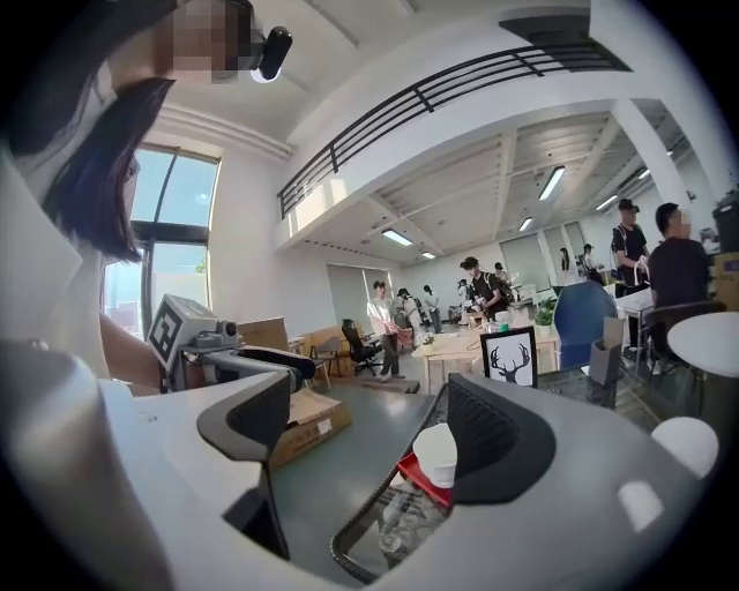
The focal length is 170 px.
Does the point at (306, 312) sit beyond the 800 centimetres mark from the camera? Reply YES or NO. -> NO
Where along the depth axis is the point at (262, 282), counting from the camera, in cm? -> 274.2 centimetres
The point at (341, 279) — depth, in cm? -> 429.4 centimetres
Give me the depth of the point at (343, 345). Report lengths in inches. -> 134.1 inches
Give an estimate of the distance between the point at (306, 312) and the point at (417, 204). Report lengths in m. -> 2.901 metres
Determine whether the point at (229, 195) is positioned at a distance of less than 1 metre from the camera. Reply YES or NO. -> NO
